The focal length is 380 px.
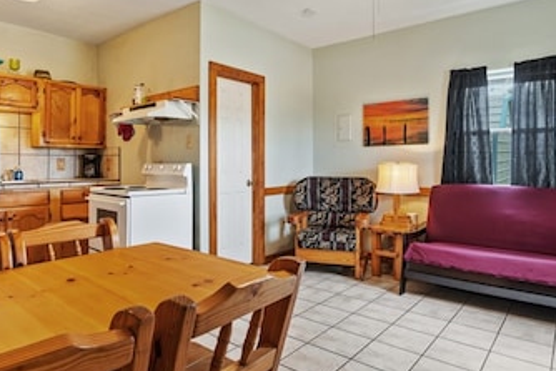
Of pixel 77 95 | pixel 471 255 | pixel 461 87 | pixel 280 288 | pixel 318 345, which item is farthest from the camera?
pixel 77 95

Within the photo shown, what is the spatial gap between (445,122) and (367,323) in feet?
7.36

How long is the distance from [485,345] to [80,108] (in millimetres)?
4495

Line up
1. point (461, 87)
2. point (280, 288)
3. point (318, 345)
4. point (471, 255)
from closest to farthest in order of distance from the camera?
point (280, 288)
point (318, 345)
point (471, 255)
point (461, 87)

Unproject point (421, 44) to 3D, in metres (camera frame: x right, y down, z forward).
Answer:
(1.55, -1.54, 3.98)

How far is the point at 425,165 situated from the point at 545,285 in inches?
63.6

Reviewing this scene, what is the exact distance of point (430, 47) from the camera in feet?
12.9

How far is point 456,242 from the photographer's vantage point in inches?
137

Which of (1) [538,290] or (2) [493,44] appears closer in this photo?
(1) [538,290]

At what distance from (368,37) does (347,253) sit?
252cm

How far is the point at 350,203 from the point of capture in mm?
4300

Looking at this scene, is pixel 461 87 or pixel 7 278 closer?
pixel 7 278

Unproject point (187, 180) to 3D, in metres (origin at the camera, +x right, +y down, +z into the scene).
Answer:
(-0.83, -0.06, 3.48)

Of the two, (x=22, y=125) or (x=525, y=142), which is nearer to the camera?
(x=525, y=142)

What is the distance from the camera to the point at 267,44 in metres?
4.17

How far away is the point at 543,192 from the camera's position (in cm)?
320

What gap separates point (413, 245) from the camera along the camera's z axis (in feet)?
11.0

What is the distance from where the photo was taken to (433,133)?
3.95m

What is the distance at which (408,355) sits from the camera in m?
2.34

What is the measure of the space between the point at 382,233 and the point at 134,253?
2792 mm

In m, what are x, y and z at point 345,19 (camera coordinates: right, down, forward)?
(0.71, -1.76, 3.88)

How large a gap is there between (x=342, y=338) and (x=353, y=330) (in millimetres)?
161

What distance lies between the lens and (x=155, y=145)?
13.2ft
